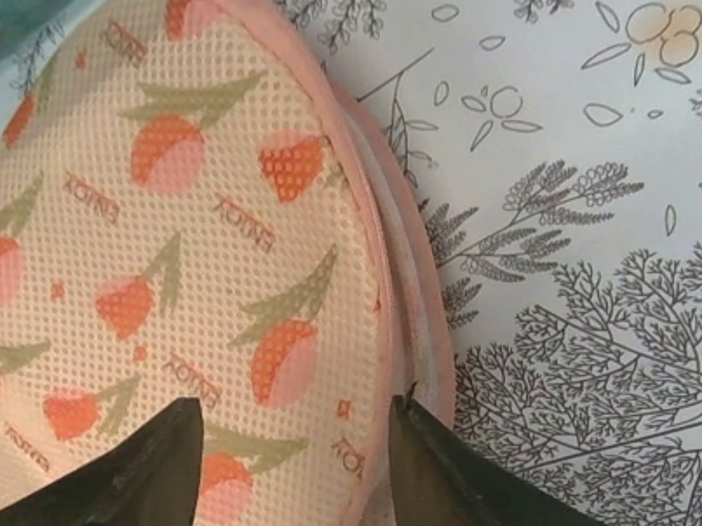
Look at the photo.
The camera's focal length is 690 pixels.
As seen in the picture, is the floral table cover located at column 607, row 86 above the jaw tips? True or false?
True.
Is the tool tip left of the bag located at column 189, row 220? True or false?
false
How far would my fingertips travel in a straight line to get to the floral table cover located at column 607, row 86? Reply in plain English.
It measures 11.3 centimeters.
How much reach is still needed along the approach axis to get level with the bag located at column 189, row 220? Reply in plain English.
6.8 centimeters more.
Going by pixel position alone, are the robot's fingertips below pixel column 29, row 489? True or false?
False.
